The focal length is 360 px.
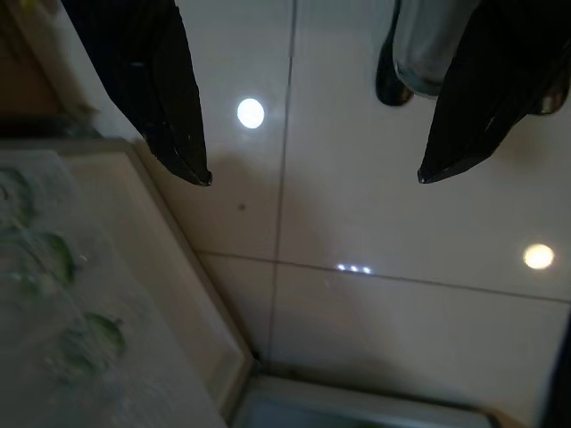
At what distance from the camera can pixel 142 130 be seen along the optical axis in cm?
8.2

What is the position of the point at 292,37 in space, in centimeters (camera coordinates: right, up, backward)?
(0.8, 28.0, -53.7)

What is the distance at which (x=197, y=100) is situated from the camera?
0.099 m

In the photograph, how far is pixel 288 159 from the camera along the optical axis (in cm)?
58.9

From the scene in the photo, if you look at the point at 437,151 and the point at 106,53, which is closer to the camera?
the point at 106,53

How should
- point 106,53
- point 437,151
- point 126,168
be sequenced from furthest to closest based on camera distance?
point 126,168, point 437,151, point 106,53

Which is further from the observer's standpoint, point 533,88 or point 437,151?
point 437,151

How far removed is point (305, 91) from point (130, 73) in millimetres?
524

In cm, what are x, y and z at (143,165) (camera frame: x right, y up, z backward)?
(-21.9, 8.4, -53.8)

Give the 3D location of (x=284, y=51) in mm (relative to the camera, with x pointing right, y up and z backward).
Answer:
(-4, 261, -543)

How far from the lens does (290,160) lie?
590 mm

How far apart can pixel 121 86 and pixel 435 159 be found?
8.6cm

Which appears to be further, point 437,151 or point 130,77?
point 437,151

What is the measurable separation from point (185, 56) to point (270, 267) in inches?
21.57

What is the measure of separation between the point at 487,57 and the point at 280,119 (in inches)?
20.06

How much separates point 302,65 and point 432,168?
0.494 metres

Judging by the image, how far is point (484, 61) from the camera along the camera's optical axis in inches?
3.08

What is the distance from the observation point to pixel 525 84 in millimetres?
69

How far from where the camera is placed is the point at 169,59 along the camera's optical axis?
7.6 centimetres

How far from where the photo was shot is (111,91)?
2.81 inches

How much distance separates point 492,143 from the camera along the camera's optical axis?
0.271 feet

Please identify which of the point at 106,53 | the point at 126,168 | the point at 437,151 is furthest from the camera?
the point at 126,168
